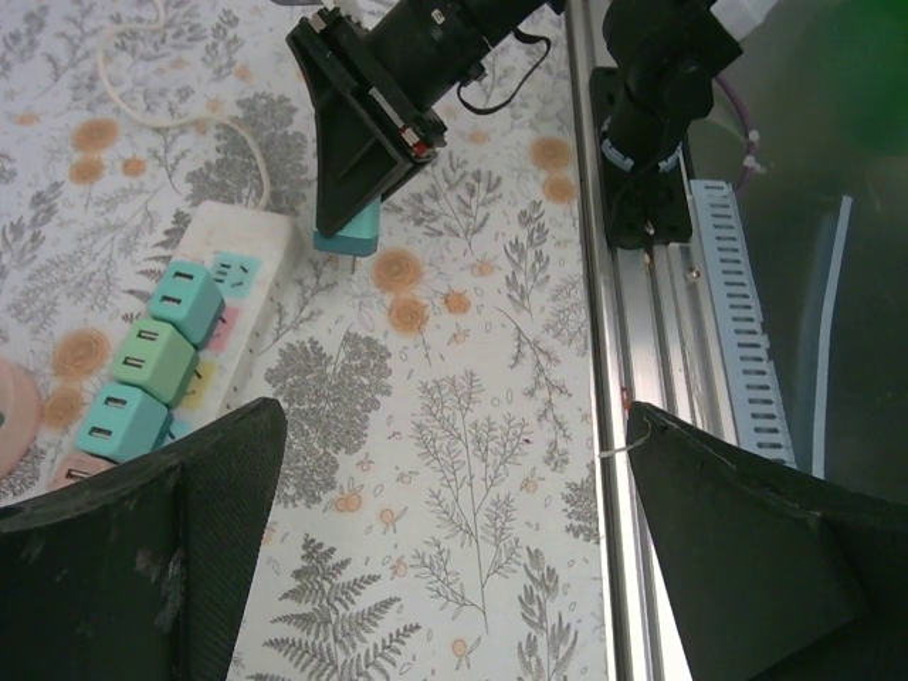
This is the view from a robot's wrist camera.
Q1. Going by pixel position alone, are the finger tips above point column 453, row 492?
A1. yes

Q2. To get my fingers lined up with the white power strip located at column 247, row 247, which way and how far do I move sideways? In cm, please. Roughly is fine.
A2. 15 left

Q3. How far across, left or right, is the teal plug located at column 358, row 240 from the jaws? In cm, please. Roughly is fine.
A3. 7 left

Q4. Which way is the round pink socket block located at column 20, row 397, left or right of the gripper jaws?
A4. left

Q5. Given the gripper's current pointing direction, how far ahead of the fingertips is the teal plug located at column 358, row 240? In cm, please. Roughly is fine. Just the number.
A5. 22

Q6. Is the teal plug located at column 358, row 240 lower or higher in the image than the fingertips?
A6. higher

